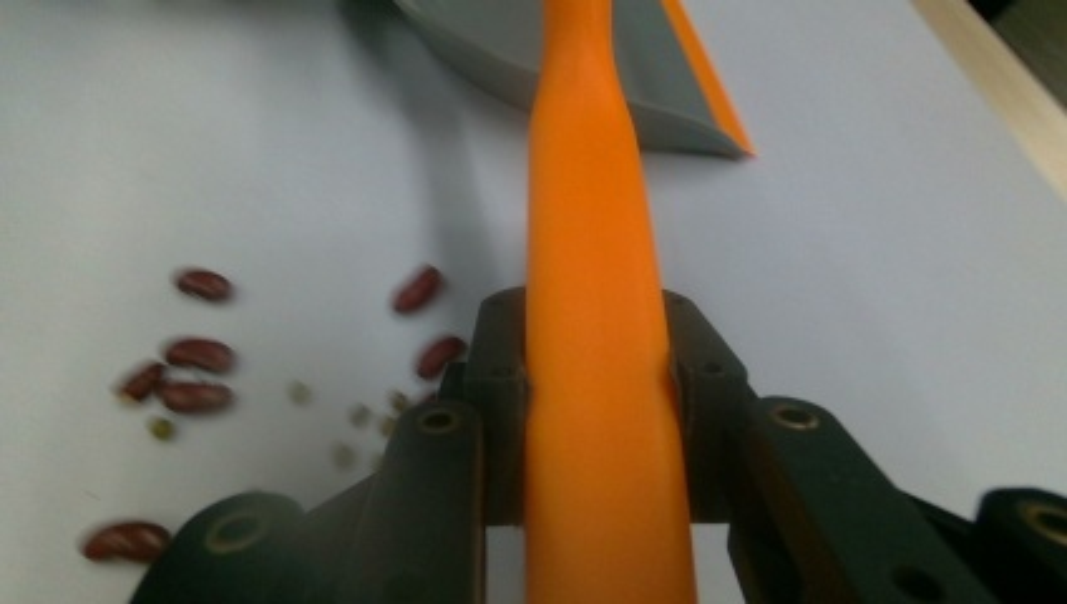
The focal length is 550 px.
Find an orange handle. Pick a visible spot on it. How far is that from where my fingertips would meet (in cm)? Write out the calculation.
Where the fingertips would meet: at (575, 332), depth: about 11.2 cm
Orange handle: at (610, 547), depth: about 6.7 cm
Ahead = object depth - fingertip depth = 6.7 - 11.2 = -4.5 cm
Right of the fingertips: about 0.1 cm
Down from the fingertips: about 2.4 cm
Straight-line distance = sqrt(ahead^2 + right^2 + down^2) = sqrt((-4.5)^2 + 0.1^2 + 2.4^2) = 5.1 cm
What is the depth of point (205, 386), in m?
0.134
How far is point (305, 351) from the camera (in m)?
0.146
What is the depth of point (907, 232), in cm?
21.4
